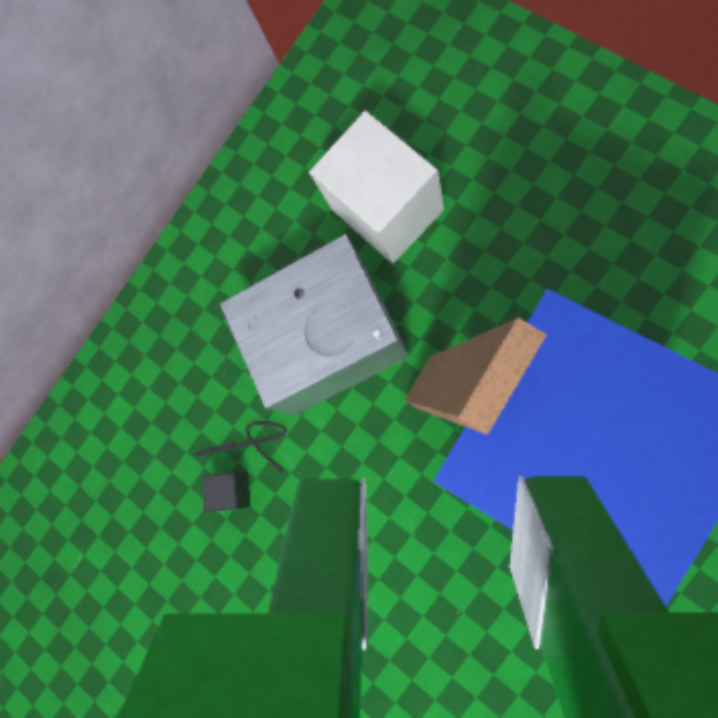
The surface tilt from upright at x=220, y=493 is 90°.
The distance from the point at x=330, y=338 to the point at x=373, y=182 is 119 mm.
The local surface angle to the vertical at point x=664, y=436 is 90°.
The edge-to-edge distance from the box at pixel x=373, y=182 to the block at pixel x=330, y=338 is 16 mm.
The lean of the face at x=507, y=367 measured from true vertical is 76°.
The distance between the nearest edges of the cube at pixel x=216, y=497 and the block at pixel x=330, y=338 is 62 mm.
